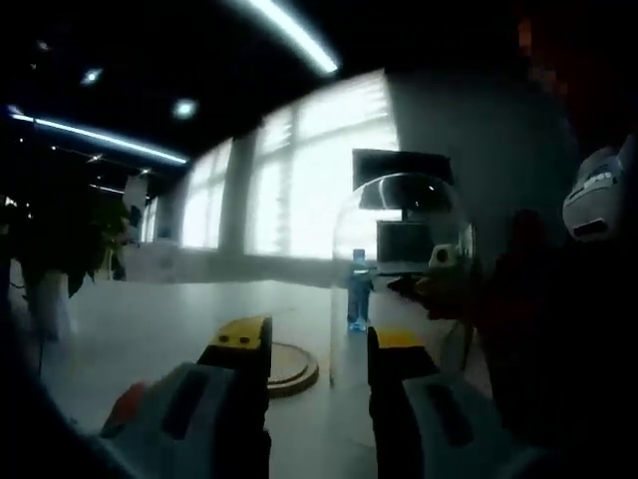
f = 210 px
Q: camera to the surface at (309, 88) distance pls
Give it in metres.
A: 2.24
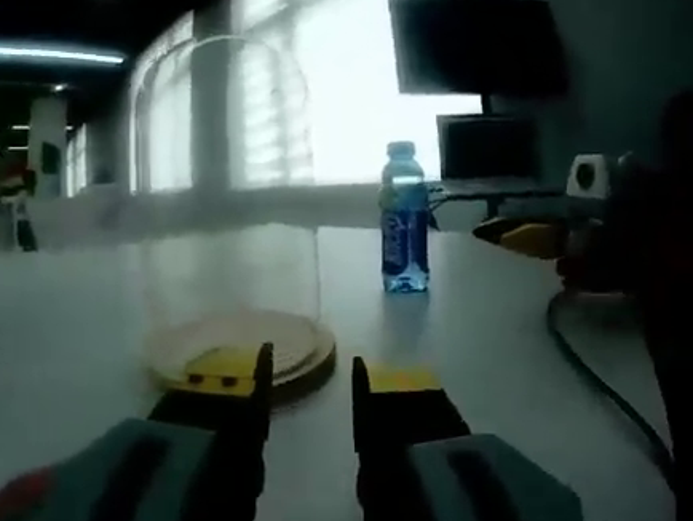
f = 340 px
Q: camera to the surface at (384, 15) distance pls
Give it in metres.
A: 1.43
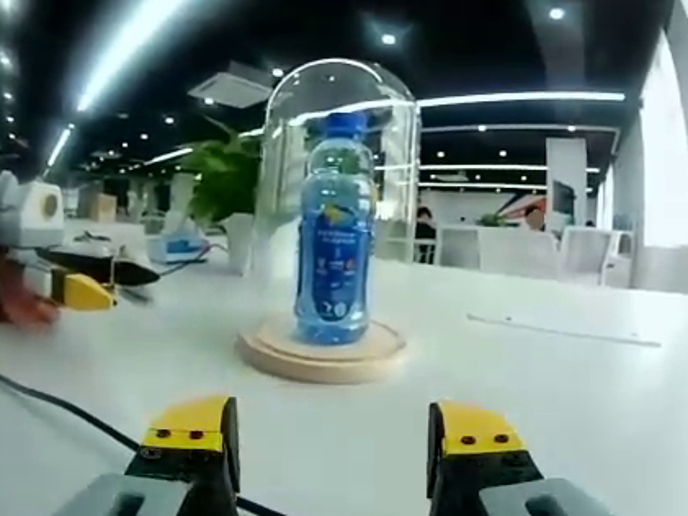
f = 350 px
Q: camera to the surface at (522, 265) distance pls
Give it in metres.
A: 1.36
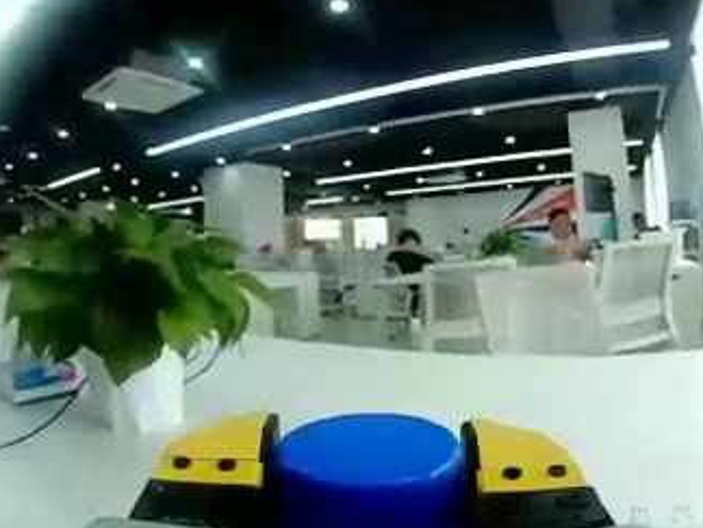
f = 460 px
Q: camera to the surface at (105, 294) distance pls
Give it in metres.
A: 0.47
